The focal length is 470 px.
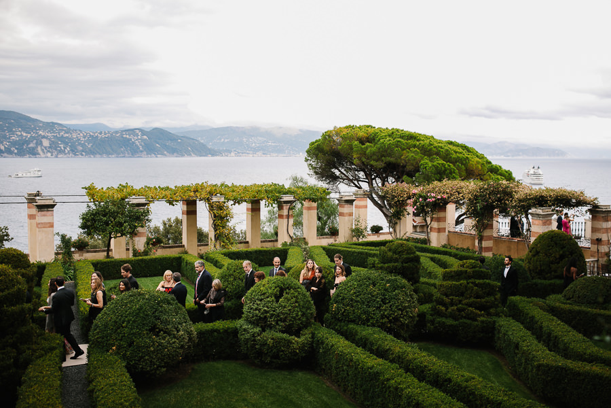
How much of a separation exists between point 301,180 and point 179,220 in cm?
970

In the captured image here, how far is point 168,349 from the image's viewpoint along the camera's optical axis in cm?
760

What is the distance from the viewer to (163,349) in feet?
24.8

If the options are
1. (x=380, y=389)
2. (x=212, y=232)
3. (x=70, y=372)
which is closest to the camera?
(x=380, y=389)

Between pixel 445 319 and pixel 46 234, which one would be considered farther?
pixel 46 234

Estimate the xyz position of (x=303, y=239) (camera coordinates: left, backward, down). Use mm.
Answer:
(80, -22094, 1686)

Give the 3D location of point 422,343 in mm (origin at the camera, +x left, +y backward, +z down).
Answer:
(-2591, -10336, 3072)

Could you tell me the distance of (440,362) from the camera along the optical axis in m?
7.20

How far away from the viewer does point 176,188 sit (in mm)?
19484

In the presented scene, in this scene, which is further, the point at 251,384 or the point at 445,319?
the point at 445,319

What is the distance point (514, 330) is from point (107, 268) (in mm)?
13654

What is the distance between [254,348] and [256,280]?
4.79 ft

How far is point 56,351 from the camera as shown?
7.58 m

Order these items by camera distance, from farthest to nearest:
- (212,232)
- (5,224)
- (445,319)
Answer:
(5,224)
(212,232)
(445,319)

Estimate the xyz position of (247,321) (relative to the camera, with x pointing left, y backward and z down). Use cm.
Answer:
(110, -886, 223)

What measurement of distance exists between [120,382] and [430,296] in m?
7.68

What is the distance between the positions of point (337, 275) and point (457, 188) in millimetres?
12191

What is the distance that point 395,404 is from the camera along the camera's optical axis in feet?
21.4

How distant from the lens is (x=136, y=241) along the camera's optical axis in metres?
18.9

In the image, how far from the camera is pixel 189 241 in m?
20.2

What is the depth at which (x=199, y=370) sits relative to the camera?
8.51 m

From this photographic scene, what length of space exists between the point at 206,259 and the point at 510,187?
40.9ft
